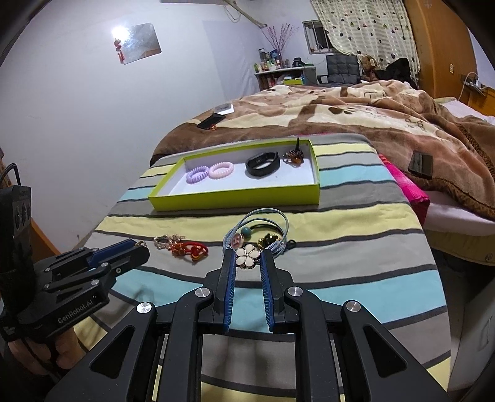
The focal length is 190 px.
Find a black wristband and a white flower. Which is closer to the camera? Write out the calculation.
Black wristband: at (251, 164), depth: about 34.5 cm
White flower: at (246, 254), depth: about 12.9 cm
Depths: 12.9 < 34.5
Closer to the camera: white flower
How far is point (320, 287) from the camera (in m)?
0.157
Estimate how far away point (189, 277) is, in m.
0.200
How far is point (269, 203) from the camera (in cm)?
25.6
